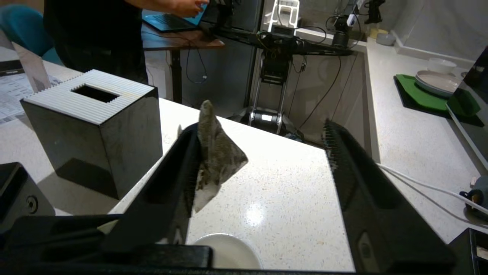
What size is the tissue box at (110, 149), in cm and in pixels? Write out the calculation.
Actual span ≈ 21.3 cm
Opposite edges: (80, 75), (127, 191)
Span in the image = √((127 − 80)² + (191 − 75)²) = 125 px
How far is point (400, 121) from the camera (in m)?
0.732
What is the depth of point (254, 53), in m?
1.540
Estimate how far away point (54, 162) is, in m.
0.409
